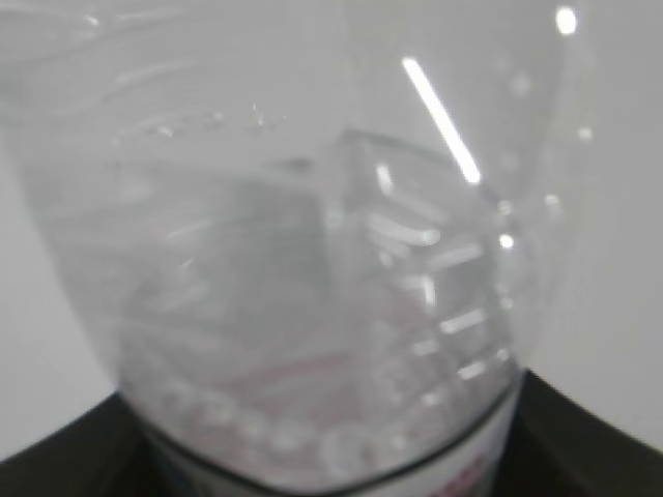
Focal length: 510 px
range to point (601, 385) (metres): 0.315
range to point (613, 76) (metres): 0.332
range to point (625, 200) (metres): 0.322
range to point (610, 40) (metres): 0.336
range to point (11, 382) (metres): 0.294
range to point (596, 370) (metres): 0.314
